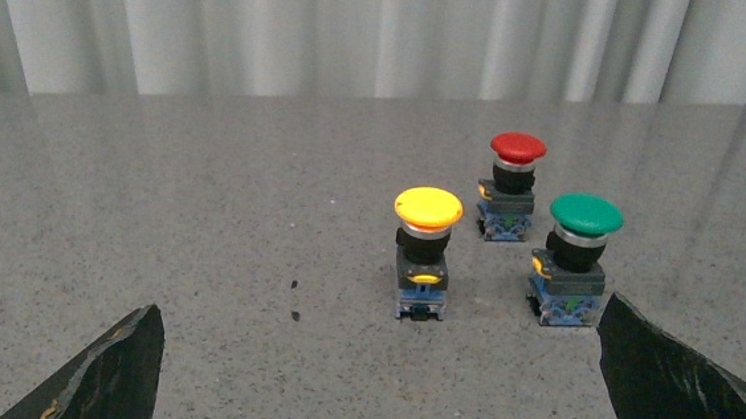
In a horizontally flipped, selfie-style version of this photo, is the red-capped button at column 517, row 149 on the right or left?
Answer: Left
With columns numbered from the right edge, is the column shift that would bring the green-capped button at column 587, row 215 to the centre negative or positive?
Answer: Positive
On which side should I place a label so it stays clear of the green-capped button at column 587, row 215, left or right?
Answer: Left
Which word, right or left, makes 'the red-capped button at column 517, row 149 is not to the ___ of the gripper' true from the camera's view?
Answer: Left
